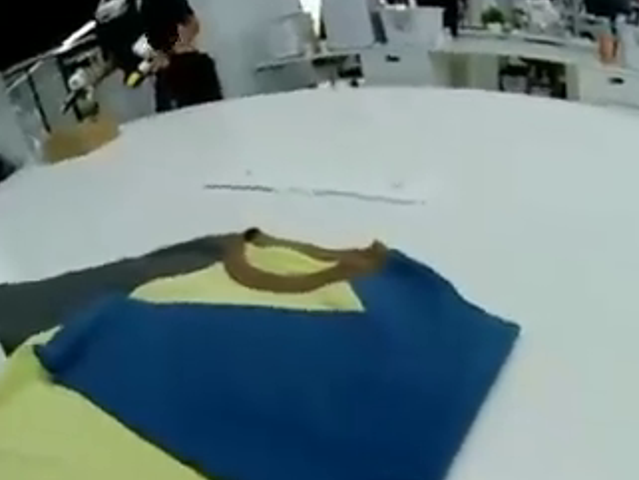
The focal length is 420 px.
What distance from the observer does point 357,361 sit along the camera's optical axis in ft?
0.715

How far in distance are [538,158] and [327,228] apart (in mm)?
293

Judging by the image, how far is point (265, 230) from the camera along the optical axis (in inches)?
15.42

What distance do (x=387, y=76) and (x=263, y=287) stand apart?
88.04 inches

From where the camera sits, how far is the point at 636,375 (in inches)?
7.06

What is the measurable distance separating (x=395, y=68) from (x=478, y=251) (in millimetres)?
2181

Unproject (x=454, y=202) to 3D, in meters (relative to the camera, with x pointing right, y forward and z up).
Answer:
(0.125, 0.381, 0.039)

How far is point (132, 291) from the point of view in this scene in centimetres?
33.2

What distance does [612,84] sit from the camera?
162.8 centimetres

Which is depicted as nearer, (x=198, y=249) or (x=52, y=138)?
(x=198, y=249)

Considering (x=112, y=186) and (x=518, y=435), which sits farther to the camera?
(x=112, y=186)

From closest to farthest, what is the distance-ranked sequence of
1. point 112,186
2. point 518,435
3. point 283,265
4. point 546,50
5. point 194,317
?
point 518,435
point 194,317
point 283,265
point 112,186
point 546,50

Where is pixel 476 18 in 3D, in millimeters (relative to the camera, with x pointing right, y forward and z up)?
(1904, 4574, 2920)

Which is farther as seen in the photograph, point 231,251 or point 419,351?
point 231,251

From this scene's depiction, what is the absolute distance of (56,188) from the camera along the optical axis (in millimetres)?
850

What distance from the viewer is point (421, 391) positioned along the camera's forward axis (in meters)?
0.192

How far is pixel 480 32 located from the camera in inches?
172.75

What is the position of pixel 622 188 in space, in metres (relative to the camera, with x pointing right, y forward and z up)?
(0.330, 0.382, 0.081)

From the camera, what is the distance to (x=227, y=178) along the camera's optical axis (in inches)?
21.65

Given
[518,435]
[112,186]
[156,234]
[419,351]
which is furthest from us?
[112,186]

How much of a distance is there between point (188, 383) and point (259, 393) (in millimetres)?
48

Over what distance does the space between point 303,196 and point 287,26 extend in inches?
95.80

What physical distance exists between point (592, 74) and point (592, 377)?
212.9 cm
